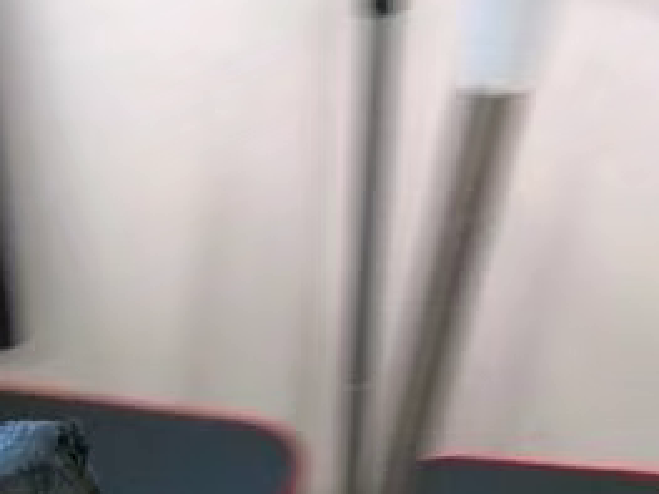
I need the actual distance from the point at <71, 236> to the point at <259, 154>, not the on-screen one.
=> about 177 mm
I need the actual distance from the point at <204, 43> to the point at <244, 46>, not the on-screen one.
=> about 30 mm
I need the actual distance from the point at <269, 189> to the point at <78, 146>, not the on-screen one.
=> about 157 mm
Work out how far the point at <259, 154> is from the camera's viewpoint.
=> about 823 mm
Check if the point at <78, 146> is closer to camera than the point at <339, 387>.
=> yep
